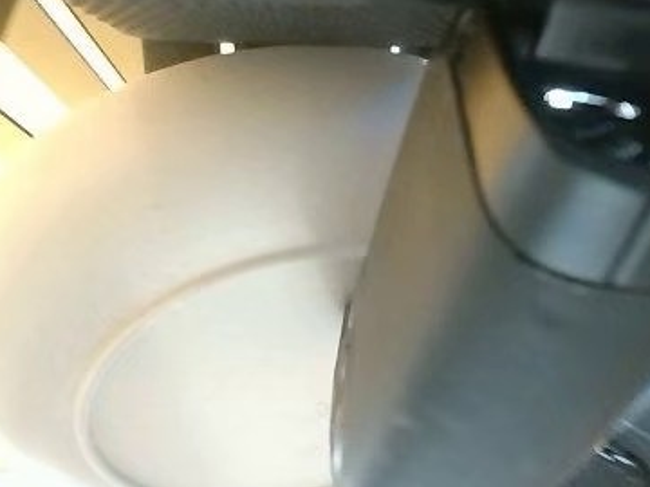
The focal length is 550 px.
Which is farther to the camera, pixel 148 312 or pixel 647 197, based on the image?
pixel 148 312

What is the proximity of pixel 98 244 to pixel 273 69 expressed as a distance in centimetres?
4.2

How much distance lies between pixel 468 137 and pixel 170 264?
0.193ft

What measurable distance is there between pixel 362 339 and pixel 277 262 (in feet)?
0.065

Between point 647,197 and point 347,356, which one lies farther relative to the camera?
point 347,356

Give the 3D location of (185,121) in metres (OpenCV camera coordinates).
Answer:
(-0.023, -0.020, 0.090)

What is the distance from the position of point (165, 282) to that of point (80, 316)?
0.017 meters

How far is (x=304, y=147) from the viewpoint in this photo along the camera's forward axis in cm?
8.6

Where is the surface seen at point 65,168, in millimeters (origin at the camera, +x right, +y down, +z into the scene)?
(-45, -13, 96)

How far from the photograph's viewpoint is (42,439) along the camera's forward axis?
0.116m

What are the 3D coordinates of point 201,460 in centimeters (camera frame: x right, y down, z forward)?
(-2.8, 4.9, 13.0)

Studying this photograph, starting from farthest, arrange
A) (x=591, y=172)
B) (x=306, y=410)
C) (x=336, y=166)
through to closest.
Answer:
(x=306, y=410), (x=336, y=166), (x=591, y=172)

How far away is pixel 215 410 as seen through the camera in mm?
119

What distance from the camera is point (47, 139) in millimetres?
103

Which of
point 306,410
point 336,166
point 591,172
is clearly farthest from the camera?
point 306,410

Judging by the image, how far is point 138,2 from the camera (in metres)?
0.066

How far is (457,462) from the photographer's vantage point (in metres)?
0.076

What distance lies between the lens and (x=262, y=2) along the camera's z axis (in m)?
0.066

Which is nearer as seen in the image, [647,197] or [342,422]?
[647,197]

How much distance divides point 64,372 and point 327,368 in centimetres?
4.9

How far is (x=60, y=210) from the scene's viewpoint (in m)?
0.095

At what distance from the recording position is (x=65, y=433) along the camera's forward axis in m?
0.115

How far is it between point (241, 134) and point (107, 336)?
0.044 metres
